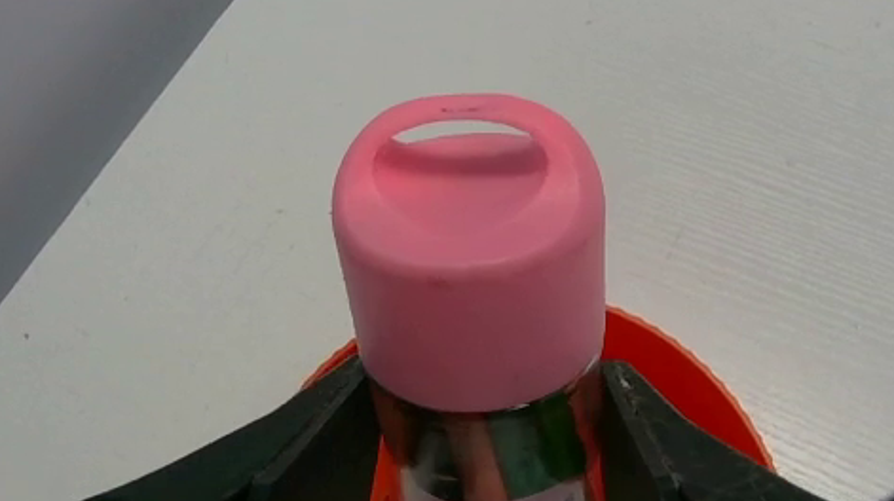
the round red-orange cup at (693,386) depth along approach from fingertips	0.028 metres.
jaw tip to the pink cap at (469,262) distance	0.048 metres.
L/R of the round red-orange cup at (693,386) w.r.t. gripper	Right.
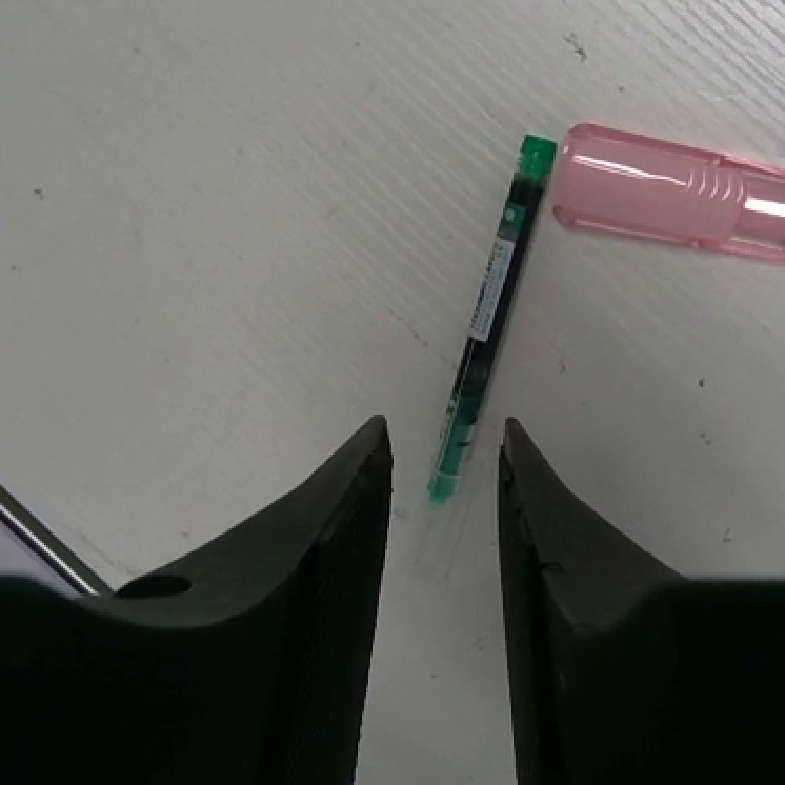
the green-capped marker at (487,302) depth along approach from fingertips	0.076 metres.
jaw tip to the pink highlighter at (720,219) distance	0.105 metres.
